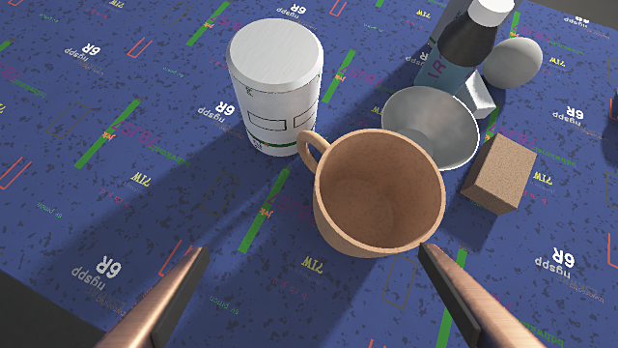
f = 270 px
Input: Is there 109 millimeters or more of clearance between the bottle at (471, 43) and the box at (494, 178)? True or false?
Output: False
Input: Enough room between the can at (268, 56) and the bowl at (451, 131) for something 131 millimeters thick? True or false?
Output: False
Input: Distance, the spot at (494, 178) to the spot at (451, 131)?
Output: 61 millimeters
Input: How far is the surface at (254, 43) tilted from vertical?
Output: 90 deg
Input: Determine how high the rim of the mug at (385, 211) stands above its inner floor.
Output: 82 millimeters
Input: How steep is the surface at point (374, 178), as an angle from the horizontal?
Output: 80 deg
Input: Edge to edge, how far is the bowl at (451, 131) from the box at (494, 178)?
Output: 25 millimeters
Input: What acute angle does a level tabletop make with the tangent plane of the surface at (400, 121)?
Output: 55 deg
